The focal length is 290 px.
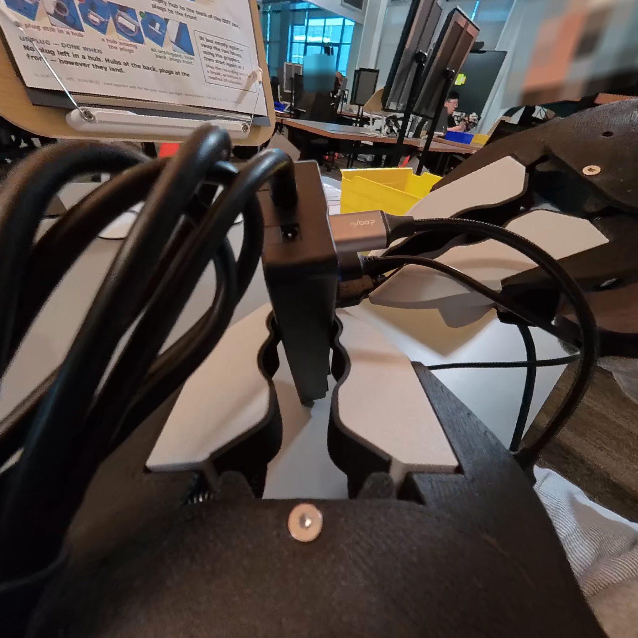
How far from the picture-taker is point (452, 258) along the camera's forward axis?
133 millimetres

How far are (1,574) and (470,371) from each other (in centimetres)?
31.5

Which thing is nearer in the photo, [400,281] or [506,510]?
[506,510]

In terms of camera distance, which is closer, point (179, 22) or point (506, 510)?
point (506, 510)

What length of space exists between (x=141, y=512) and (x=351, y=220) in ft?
0.335

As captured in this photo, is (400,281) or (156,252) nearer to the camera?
(156,252)

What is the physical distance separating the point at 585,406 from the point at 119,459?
184.7 centimetres

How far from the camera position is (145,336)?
5.0cm

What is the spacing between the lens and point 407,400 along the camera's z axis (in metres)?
0.079

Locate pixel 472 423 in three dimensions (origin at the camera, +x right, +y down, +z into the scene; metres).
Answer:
(0.039, 0.027, 0.073)

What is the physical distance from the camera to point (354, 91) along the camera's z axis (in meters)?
3.154

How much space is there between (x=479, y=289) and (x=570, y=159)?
77mm

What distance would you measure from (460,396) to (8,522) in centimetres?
27.9

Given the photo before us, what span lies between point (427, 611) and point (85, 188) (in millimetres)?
715

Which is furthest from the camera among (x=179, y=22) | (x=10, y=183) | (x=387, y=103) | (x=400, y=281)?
(x=387, y=103)

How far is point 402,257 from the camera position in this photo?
134 millimetres

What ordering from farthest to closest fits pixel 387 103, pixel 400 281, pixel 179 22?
pixel 387 103 → pixel 179 22 → pixel 400 281

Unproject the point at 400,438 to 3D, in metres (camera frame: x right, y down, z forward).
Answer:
(0.019, 0.029, 0.068)

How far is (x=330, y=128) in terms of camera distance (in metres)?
2.363

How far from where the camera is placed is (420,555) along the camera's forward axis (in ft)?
0.149

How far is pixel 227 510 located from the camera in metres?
0.050

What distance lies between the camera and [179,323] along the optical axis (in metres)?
0.273

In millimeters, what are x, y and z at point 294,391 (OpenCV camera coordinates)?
(-20, 60, 232)
